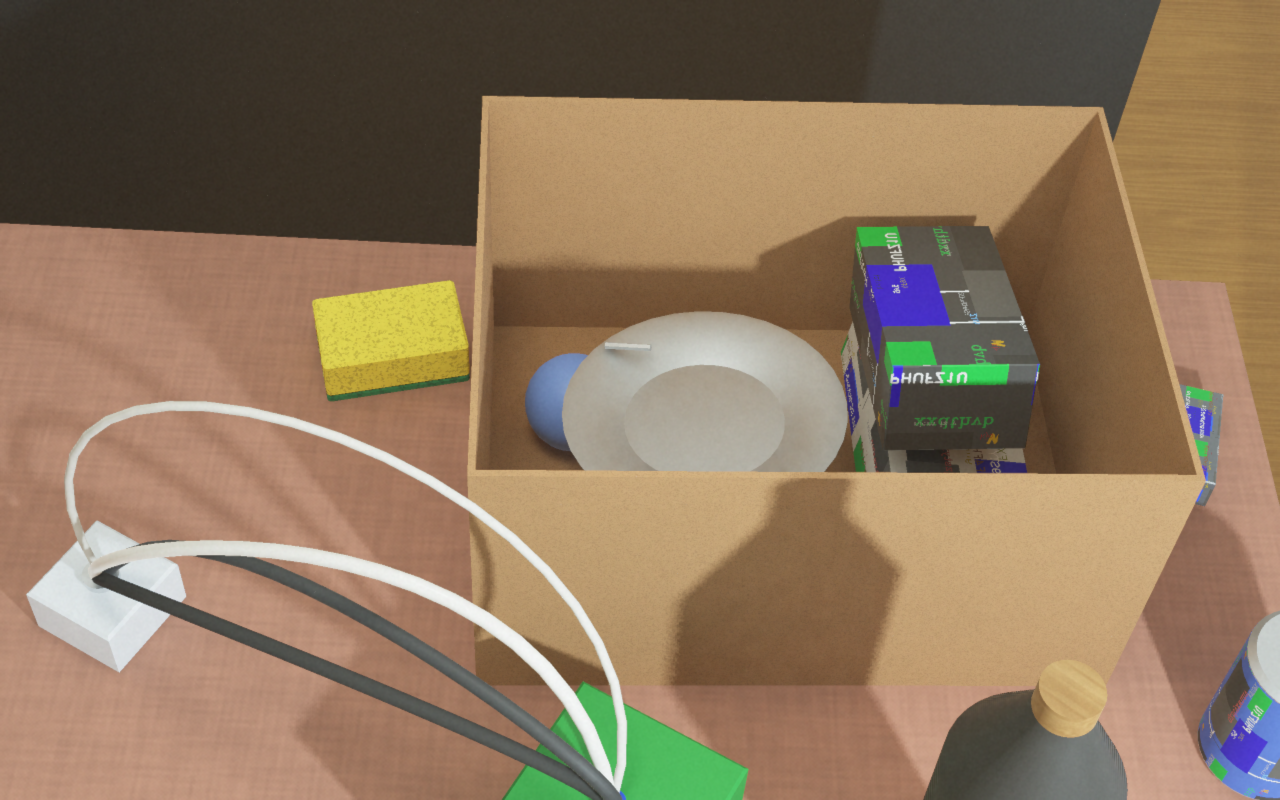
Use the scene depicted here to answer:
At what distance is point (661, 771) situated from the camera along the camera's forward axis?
0.99 meters

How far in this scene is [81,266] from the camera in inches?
52.88

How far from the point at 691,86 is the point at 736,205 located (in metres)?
0.51

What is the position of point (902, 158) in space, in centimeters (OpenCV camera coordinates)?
(17.3, -16.0, 120.2)

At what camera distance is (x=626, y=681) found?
44.86 inches

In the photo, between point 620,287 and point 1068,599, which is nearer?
point 1068,599

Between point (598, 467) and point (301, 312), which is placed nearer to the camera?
point (598, 467)

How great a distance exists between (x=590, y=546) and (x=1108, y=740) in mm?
314

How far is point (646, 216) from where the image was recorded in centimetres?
123.8

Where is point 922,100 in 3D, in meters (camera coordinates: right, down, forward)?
(0.267, -0.283, 1.718)

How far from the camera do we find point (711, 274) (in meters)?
1.28

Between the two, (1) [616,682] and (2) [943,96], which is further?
(2) [943,96]

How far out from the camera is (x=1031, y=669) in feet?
3.75

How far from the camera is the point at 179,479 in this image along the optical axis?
1226 millimetres

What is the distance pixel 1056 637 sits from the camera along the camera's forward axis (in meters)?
1.11

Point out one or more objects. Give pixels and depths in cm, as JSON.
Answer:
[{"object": "box", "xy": [941, 339], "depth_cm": 111.7}]

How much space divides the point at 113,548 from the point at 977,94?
94.3 centimetres

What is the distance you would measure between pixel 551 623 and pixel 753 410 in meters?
0.20
